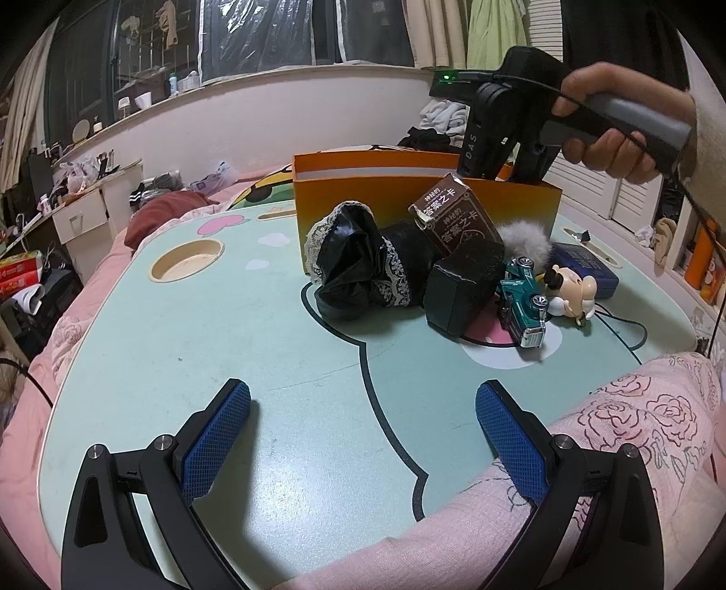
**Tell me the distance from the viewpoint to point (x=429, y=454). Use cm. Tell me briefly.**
Estimated at 10 centimeters.

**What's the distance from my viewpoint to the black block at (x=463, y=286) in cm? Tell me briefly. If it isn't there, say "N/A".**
I'd say 13 centimeters.

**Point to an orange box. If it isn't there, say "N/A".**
(x=363, y=190)

